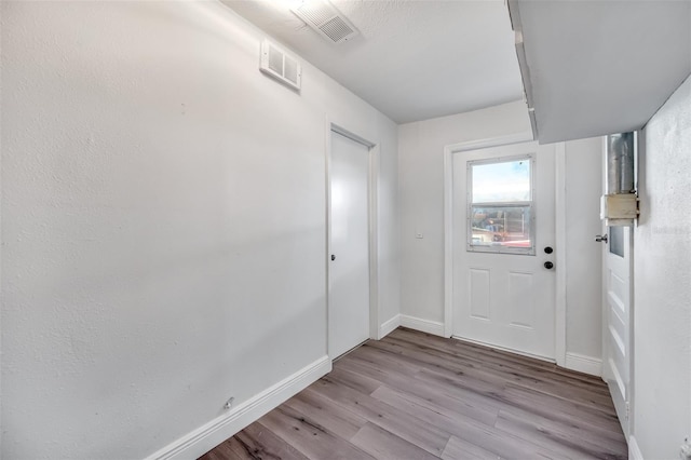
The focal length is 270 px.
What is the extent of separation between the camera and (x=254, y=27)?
1.74 m

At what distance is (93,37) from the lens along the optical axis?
45.0 inches

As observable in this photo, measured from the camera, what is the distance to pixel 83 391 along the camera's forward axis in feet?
3.67

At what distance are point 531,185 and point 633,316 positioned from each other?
161cm

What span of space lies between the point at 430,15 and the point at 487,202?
1869 millimetres

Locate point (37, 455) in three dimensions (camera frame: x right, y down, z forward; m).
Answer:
(-1.16, 0.85, 1.03)

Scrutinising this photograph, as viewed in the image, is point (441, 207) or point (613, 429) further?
point (441, 207)

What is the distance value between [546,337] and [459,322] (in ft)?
2.55

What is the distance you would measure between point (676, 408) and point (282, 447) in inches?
66.5

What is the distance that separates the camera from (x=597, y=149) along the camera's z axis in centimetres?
223

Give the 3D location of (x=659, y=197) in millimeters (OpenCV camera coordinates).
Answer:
(1186, -125, 1037)

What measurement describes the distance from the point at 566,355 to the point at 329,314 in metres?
2.09

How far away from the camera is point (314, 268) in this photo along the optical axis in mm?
2209

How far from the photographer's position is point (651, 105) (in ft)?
3.28

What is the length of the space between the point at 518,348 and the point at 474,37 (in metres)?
2.72

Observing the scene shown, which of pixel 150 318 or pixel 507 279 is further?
pixel 507 279

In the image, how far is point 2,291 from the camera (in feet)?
3.12

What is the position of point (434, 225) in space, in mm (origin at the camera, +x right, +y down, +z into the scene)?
(1020, -56, 3139)

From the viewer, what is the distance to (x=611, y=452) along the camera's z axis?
4.89ft

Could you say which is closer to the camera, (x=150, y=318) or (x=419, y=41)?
(x=150, y=318)

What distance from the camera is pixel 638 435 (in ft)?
4.19

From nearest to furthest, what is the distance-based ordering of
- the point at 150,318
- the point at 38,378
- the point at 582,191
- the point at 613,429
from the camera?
the point at 38,378 < the point at 150,318 < the point at 613,429 < the point at 582,191

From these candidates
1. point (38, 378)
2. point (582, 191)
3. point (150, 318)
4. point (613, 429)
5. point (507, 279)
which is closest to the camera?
point (38, 378)
